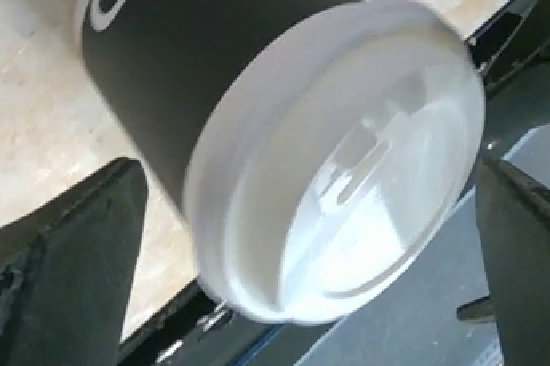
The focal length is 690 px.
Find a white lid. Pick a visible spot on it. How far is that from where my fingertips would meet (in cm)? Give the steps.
Where the fingertips would meet: at (308, 176), depth ~ 14.9 cm
White lid: at (333, 159), depth ~ 15.7 cm
Forward = object depth - fingertip depth = 15.7 - 14.9 = 0.8 cm
Right of the fingertips ~ 0.6 cm
Down from the fingertips ~ -0.3 cm
Distance = sqrt(forward**2 + right**2 + down**2) = sqrt(0.8**2 + 0.6**2 + (-0.3)**2) = 1.0 cm
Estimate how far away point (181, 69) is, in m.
0.180
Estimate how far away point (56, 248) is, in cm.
9.8
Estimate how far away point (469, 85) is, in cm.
18.2
